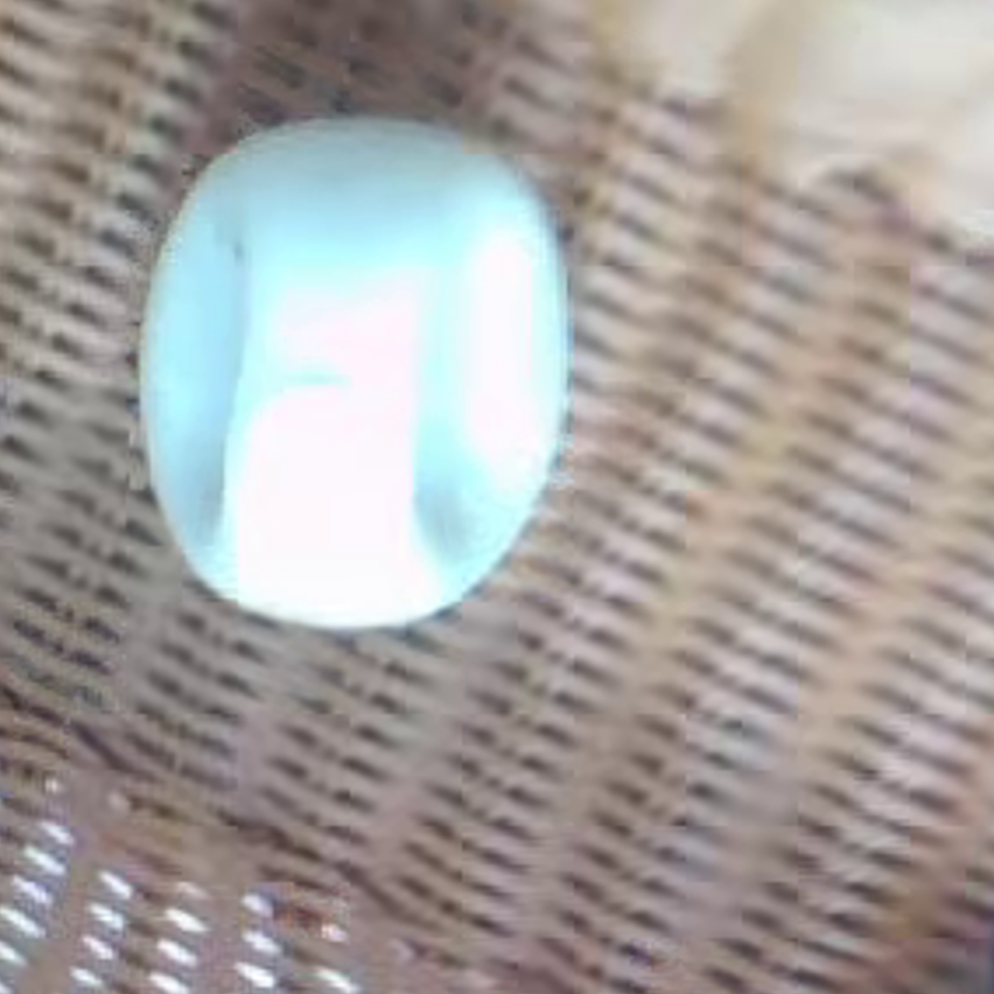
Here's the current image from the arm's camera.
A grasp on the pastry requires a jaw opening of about 2 inches.
